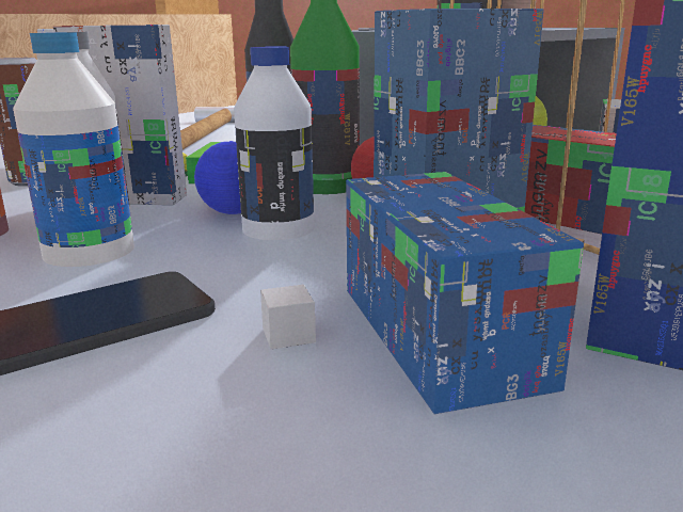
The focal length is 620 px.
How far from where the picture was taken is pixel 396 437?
0.867ft

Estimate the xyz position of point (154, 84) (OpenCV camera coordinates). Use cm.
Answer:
(-17.1, -15.7, 56.7)

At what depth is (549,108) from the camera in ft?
2.794

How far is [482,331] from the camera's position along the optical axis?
270 mm

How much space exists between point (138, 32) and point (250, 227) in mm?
209

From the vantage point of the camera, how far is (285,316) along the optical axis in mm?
332

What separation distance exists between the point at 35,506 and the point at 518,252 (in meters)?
0.212

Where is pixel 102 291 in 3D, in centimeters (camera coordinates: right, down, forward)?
(-15.1, 2.3, 39.3)

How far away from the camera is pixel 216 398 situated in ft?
0.964

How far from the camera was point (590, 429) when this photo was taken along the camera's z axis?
0.880ft

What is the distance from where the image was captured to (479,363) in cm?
27.6

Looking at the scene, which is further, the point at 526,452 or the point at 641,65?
the point at 641,65

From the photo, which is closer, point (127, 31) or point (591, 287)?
point (591, 287)

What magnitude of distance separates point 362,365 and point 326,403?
0.039 m

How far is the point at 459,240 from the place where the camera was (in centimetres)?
27.2

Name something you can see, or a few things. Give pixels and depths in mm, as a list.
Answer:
- box [457, 95]: 415 mm
- cube [288, 316]: 333 mm
- bottle [72, 158]: 430 mm

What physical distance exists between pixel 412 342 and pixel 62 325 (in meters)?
0.198

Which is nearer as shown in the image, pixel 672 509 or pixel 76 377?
pixel 672 509
